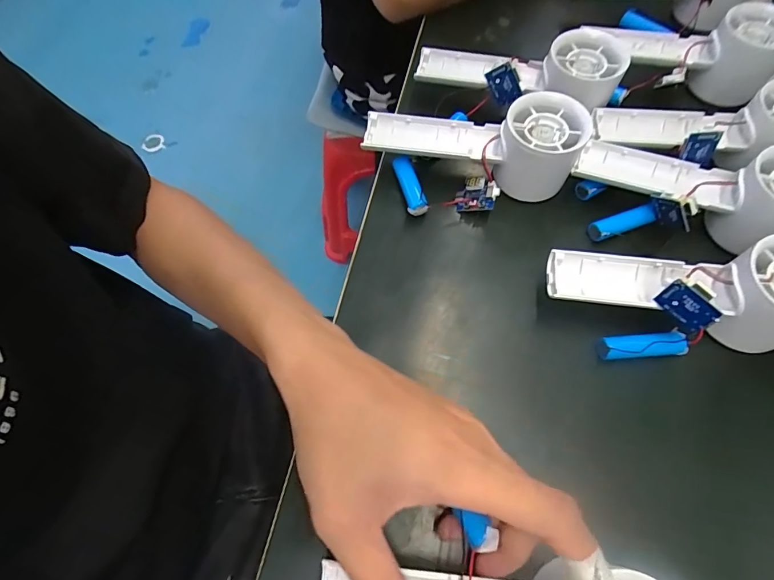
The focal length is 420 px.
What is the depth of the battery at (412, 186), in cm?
32.4
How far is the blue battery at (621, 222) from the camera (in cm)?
31.1
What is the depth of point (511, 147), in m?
0.295
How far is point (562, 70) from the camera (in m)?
0.321
